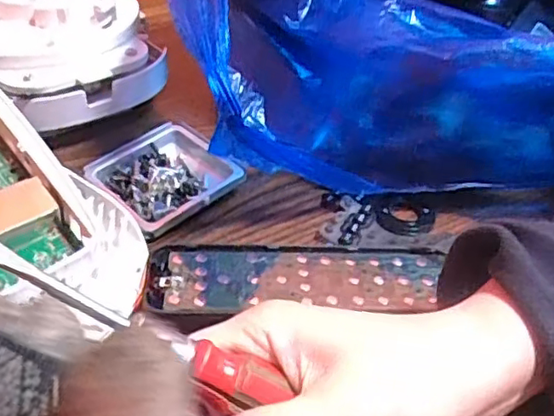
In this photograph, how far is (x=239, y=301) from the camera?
0.923 ft

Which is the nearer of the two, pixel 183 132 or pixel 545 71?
pixel 545 71

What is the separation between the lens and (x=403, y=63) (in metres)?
0.326

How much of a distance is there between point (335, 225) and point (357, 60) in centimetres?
9.2

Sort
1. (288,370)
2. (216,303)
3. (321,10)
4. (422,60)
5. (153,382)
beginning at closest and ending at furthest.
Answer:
(153,382) < (288,370) < (216,303) < (422,60) < (321,10)

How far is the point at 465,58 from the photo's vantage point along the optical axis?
315 millimetres

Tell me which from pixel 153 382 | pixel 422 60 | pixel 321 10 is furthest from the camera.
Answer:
pixel 321 10

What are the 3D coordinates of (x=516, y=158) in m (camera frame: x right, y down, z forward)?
(0.134, -0.028, 0.344)

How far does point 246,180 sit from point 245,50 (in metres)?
0.088

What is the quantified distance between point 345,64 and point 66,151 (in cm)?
17.5

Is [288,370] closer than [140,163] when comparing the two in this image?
Yes

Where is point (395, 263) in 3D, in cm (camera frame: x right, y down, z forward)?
(5.9, 2.8, 30.7)

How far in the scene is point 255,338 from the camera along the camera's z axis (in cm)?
20.4

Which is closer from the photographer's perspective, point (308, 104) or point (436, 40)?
point (436, 40)

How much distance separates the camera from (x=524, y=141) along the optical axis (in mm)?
336

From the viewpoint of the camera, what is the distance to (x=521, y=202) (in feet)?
1.200

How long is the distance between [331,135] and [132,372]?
10.85 inches

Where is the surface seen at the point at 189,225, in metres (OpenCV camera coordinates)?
(-0.047, 0.009, 0.335)

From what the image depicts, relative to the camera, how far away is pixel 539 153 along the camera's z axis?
341mm

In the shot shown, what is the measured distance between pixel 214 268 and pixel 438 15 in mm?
182

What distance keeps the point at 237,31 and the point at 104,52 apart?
84 mm

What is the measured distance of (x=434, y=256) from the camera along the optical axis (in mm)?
309

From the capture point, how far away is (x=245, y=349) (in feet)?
0.668
